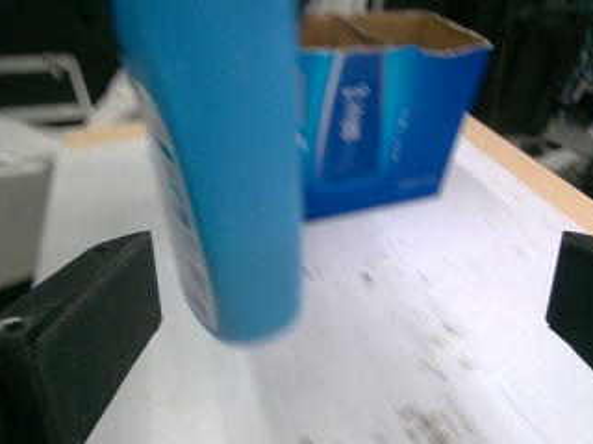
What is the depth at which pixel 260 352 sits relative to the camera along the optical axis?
0.286m

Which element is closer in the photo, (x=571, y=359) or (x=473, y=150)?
(x=571, y=359)

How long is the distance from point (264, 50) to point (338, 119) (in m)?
0.239

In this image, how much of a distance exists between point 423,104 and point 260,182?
273 millimetres

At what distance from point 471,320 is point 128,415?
0.823ft

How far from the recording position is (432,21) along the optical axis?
1.288 ft

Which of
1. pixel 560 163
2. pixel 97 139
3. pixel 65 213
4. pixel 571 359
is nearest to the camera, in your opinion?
pixel 571 359

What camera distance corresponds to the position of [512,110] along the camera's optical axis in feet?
5.958

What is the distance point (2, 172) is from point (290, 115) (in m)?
2.067

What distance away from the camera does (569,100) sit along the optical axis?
1980 mm

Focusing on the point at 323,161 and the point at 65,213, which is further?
the point at 65,213

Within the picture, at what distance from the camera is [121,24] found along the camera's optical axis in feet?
0.316

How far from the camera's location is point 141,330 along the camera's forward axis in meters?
0.087

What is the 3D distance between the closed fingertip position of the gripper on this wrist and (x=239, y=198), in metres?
0.035

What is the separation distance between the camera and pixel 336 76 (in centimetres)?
30.4

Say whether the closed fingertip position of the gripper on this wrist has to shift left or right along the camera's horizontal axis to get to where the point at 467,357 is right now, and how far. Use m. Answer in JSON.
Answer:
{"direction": "right", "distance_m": 0.109}

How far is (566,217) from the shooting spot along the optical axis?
0.413 metres

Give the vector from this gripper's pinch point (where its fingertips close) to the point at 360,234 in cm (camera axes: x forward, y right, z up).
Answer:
(27.5, 4.8, -0.5)

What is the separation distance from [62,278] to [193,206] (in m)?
0.052

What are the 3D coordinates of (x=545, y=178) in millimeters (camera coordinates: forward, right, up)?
(493, 317, 55)

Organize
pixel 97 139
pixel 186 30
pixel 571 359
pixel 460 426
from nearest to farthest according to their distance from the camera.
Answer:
pixel 186 30
pixel 460 426
pixel 571 359
pixel 97 139

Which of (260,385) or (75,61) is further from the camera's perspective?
(75,61)

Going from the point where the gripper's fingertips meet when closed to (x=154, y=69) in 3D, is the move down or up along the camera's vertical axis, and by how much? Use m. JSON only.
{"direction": "up", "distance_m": 0.042}

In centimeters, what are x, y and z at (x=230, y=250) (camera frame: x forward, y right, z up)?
(13.3, -2.1, -0.9)

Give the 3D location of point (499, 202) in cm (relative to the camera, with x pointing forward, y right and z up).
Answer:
(43.1, 22.4, 2.1)

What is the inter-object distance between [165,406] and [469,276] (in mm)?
259

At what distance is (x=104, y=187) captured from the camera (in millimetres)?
436
